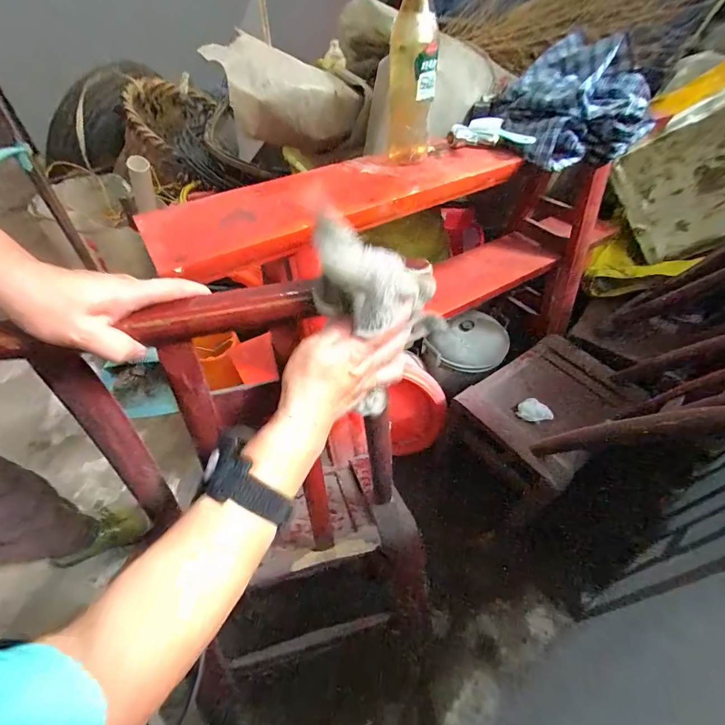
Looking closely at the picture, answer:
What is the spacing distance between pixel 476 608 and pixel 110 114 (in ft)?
6.424

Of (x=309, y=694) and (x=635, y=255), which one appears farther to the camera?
(x=635, y=255)

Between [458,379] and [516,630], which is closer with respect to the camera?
[516,630]

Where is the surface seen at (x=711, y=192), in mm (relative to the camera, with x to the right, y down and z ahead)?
(1008, -491, 1065)

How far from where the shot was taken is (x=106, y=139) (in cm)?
141.9

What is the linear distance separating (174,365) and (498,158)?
0.561 m

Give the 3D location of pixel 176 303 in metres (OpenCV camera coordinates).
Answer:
(-0.154, -0.049, 0.306)

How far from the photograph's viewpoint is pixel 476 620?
82.8cm

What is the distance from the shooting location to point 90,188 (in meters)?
1.294

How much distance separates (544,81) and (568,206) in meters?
0.339

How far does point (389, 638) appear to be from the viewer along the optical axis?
0.832 metres

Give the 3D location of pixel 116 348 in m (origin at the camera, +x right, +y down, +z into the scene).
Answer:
(-0.191, -0.011, 0.287)

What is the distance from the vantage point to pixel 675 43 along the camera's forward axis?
1108mm

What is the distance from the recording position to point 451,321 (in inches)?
42.42

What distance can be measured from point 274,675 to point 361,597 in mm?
236

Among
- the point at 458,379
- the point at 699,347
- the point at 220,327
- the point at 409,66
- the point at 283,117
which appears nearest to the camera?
the point at 220,327

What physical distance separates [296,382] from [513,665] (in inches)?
32.94

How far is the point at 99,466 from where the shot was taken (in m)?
1.083

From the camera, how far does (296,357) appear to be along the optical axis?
1.007ft

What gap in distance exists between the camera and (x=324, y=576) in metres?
0.923

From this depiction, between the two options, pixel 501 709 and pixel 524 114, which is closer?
pixel 524 114

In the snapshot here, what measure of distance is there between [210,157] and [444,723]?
156.6cm

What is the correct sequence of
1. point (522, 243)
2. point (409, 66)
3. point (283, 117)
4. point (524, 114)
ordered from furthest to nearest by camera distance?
point (522, 243), point (283, 117), point (524, 114), point (409, 66)
